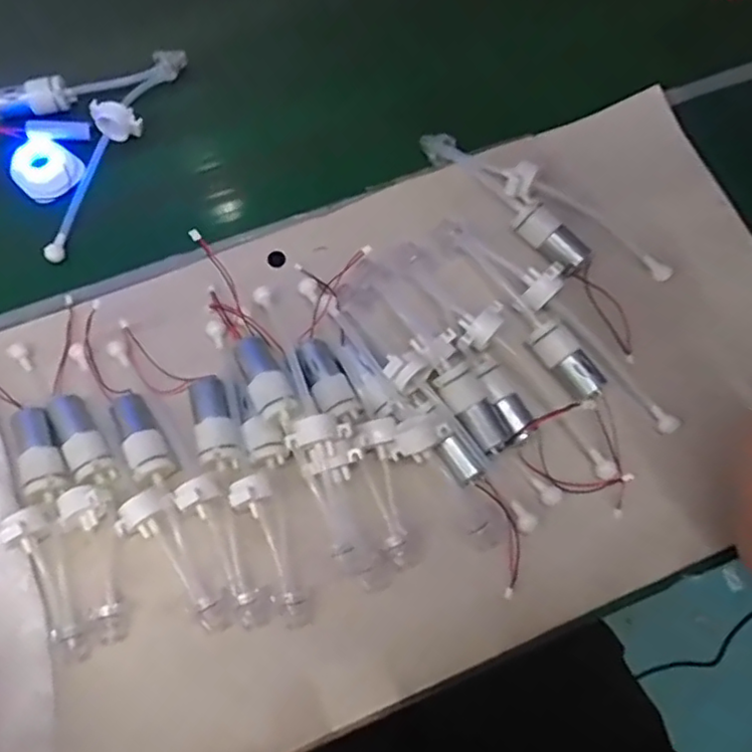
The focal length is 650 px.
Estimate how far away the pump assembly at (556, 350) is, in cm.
44.1
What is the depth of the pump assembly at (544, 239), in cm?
47.2
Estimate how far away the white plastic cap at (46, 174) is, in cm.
51.1
